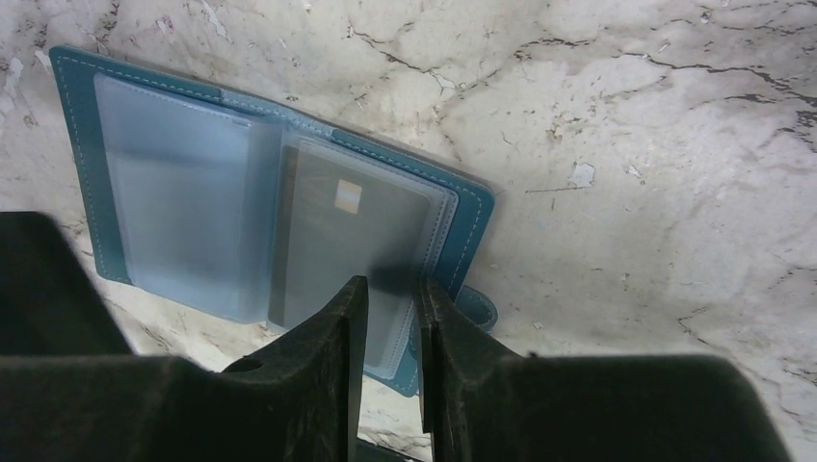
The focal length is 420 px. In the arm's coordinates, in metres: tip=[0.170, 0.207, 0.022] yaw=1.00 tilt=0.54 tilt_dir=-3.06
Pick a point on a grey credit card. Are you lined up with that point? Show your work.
Grey credit card: pixel (361, 214)
Going straight down, the gripper lands at: (396, 279)
Error right in the image ≈ -0.013 m
Error up in the image ≈ 0.024 m
Image right, in the arm's axes = (cos(yaw), sin(yaw)) = (cos(1.00), sin(1.00)) = (0.540, 0.841)
Image up, in the arm's axes = (-sin(yaw), cos(yaw)) = (-0.841, 0.540)
Move = error right · image right + error up · image up = -0.013 · (0.540, 0.841) + 0.024 · (-0.841, 0.540) = (-0.027, 0.002) m
New position = tip + move = (0.170, 0.207) + (-0.027, 0.002) = (0.143, 0.209) m
Length of the move = √((-0.027)² + 0.002²) = 0.027 m
Lined up (within 0.02 m)? 0.027 ≥ 0.02, so no
